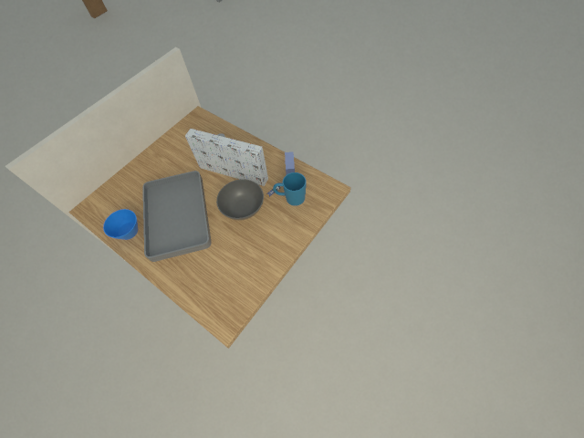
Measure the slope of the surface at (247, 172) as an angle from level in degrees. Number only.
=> 90
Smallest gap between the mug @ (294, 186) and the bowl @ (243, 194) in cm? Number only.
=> 3.3
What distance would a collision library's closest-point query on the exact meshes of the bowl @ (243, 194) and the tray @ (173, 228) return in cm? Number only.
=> 4.8
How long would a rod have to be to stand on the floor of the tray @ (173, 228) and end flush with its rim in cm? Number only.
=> 2.5
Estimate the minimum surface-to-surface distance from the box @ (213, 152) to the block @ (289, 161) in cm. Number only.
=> 6.2
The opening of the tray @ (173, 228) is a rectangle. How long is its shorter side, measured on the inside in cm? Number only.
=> 18.1
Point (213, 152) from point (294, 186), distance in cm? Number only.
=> 27.4
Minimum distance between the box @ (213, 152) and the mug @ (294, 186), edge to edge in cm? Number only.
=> 5.7
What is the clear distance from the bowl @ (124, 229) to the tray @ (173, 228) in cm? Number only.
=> 1.7
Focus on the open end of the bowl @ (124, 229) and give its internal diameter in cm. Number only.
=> 9.4
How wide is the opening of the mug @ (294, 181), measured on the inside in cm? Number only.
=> 6.5
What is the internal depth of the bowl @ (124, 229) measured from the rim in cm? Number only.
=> 4.8
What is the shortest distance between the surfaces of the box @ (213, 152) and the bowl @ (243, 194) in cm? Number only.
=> 2.7
